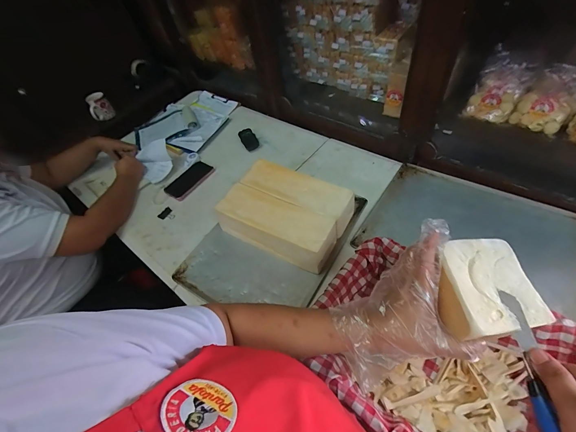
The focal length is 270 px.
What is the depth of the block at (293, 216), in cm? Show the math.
Opposite edges: (233, 185), (340, 237)
True span across the line of sight ~ 30.6 cm
Apparent span = sqrt((340 - 233)**2 + (237 - 185)**2) = 119 px
Distance from the camera = focal length * true span / apparent span = 270 * 30.6 / 119 = 69.4 cm
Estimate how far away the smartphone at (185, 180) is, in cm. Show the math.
Opposite edges: (170, 196), (208, 164)
True span across the line of sight ~ 16.1 cm
Apparent span = sqrt((208 - 170)**2 + (196 - 164)**2) = 50 px
Distance from the camera = focal length * true span / apparent span = 270 * 16.1 / 50 = 86.9 cm
